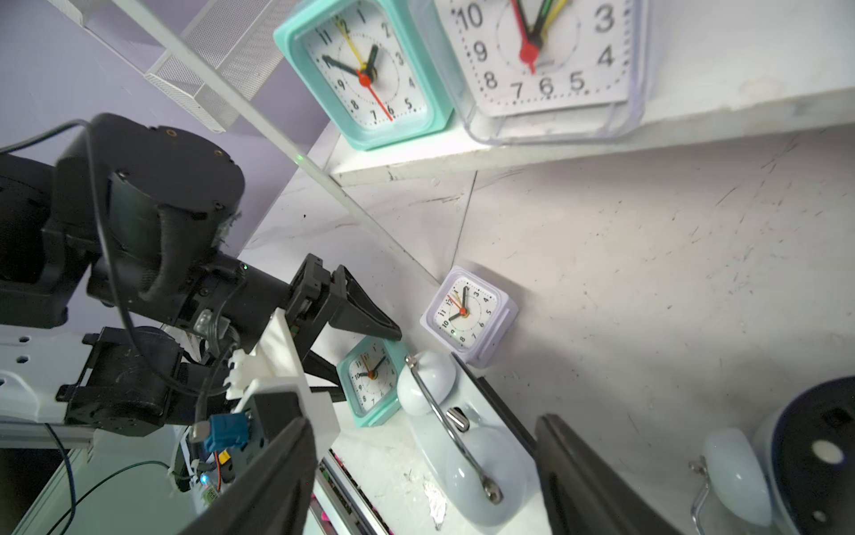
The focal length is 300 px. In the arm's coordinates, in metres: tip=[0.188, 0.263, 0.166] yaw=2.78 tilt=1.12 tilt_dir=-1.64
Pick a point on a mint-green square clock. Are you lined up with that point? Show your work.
Mint-green square clock: pixel (369, 368)
Going straight down, the gripper lands at: (484, 444)
Gap right in the image ~ -0.129 m
Gap up in the image ~ 0.064 m
Image right, in the arm's axes = (cos(yaw), sin(yaw)) = (cos(2.78), sin(2.78)) = (-0.935, 0.354)
Image up, in the arm's axes = (-sin(yaw), cos(yaw)) = (-0.354, -0.935)
Move = gap right * image right + gap up * image up = -0.129 * (-0.935, 0.354) + 0.064 * (-0.354, -0.935) = (0.098, -0.106) m
Goal = tip + move = (0.188, 0.263) + (0.098, -0.106) = (0.286, 0.157) m
Length of the move = sqrt(0.098**2 + (-0.106)**2) = 0.144 m
Lined up (within 0.02 m)? 0.144 >= 0.02, so no
